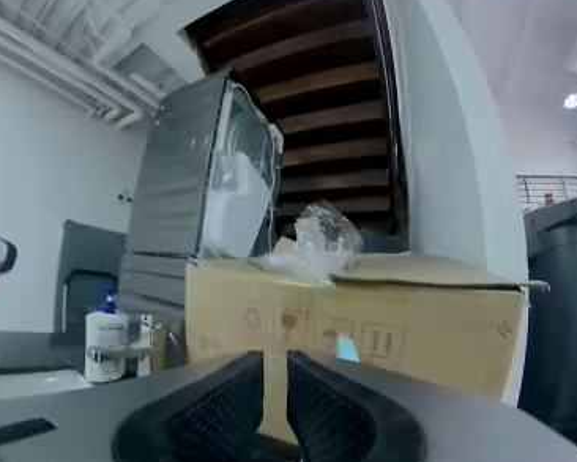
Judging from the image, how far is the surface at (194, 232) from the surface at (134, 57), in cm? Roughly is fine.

197 cm

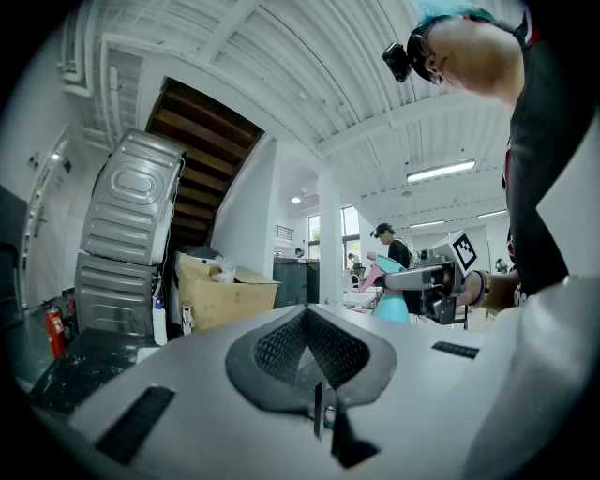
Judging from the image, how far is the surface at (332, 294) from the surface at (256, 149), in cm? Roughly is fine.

228 cm

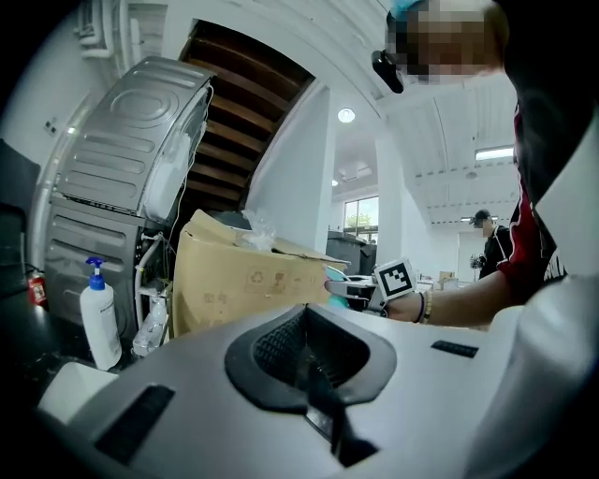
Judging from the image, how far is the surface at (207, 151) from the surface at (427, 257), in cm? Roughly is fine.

699 cm

